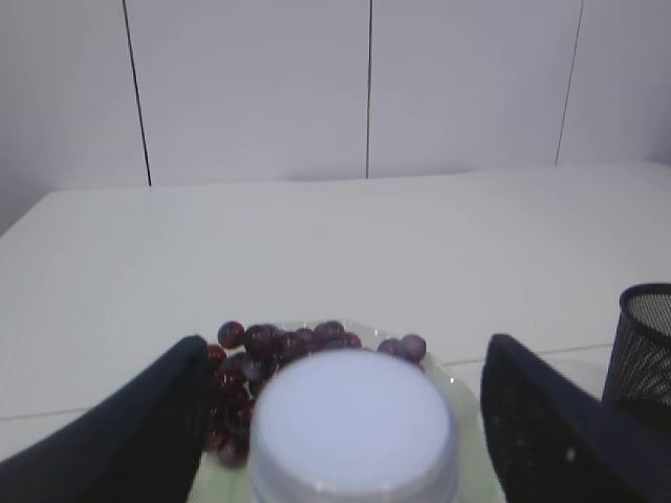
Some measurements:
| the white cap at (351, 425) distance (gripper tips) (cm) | 3.3 |
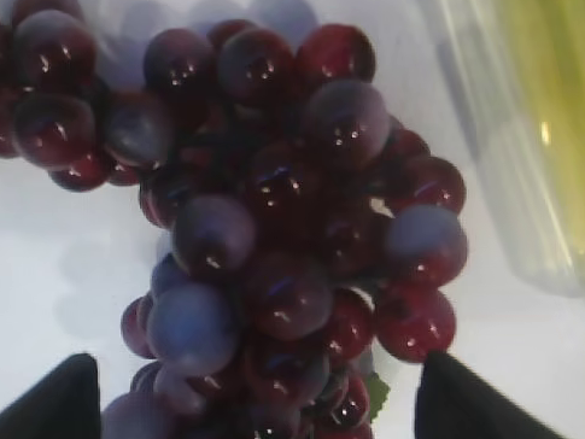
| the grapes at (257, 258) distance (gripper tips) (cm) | 2.7 |
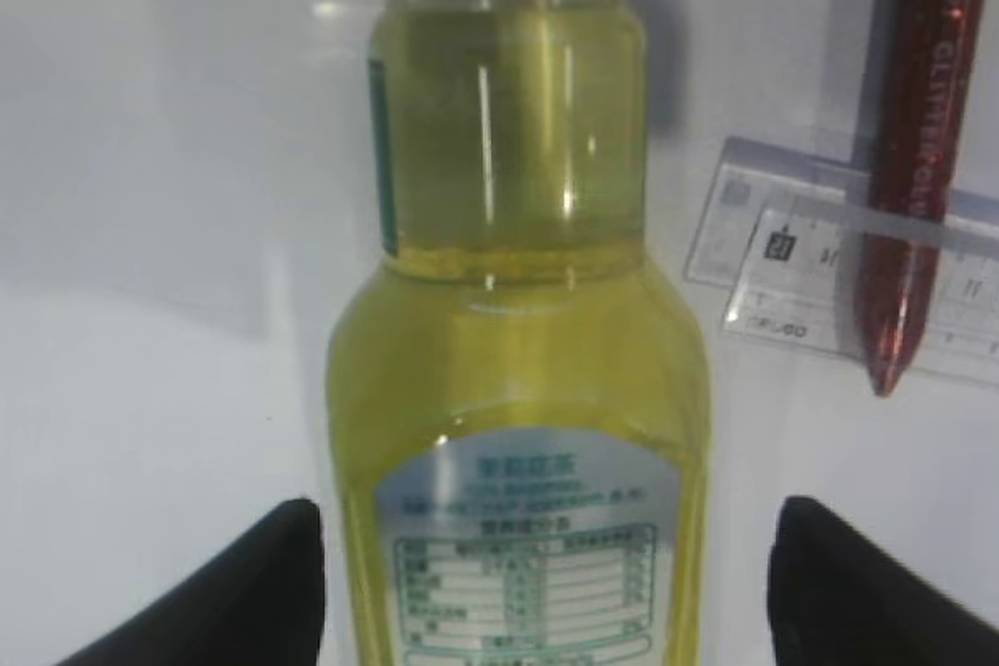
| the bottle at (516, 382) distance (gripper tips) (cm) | 2.8 |
